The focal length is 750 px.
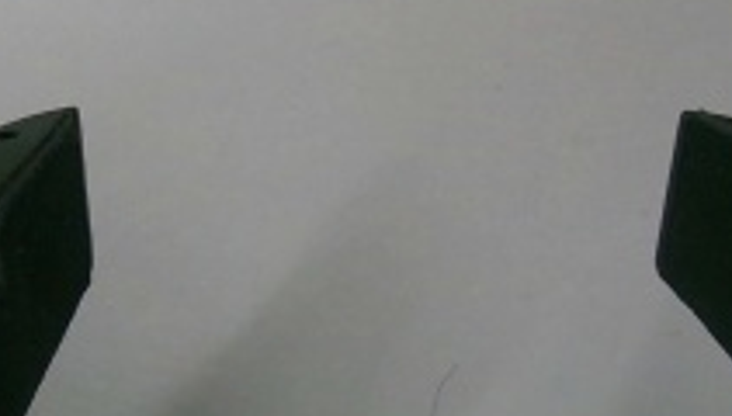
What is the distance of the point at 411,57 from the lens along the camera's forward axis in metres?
0.20

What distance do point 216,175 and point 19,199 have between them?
9.0 cm

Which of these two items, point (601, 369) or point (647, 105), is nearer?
point (601, 369)

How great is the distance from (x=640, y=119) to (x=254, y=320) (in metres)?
0.11

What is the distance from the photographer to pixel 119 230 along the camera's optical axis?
15.4cm

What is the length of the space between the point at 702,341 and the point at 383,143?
8.0 centimetres

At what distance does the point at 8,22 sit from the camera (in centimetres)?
17.8

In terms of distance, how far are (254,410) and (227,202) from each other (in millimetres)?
45

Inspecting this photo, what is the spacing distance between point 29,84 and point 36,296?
10.5 centimetres

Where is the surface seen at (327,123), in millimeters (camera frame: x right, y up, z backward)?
(-10, 21, -180)

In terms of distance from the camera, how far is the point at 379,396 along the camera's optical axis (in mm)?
147

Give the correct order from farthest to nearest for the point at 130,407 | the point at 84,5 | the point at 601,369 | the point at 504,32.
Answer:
the point at 504,32, the point at 84,5, the point at 601,369, the point at 130,407

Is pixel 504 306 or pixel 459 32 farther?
pixel 459 32

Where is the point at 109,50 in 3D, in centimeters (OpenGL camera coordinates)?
(-6.4, 3.9, -18.0)

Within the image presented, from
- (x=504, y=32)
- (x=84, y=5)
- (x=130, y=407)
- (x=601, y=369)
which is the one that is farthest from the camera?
(x=504, y=32)

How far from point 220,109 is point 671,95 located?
0.12 meters

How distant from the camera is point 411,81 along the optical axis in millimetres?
192

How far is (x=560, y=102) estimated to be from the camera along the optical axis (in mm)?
198

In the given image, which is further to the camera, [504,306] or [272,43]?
[272,43]

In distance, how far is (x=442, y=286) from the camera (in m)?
0.16

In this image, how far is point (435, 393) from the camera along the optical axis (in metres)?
0.15

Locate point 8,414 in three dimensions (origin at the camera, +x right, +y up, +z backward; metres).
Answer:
(-0.036, -0.021, -0.074)

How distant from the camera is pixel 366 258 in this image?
0.16 meters
